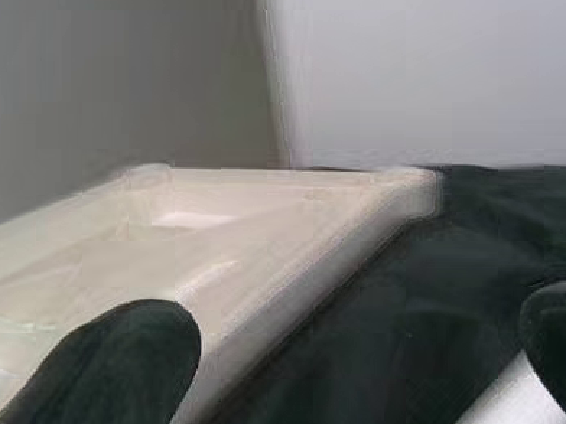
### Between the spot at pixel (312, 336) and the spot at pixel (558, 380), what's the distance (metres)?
Roughly 0.239 m.

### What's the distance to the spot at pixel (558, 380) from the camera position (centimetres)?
The camera is 8.8 cm from the spot at pixel (558, 380).

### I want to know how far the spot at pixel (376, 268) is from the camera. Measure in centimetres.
That's 41.4 cm.

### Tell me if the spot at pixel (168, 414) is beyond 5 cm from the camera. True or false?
True.

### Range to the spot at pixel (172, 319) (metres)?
I'd estimate 0.094 m.

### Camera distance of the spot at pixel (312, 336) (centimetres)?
Close to 32.2 cm.

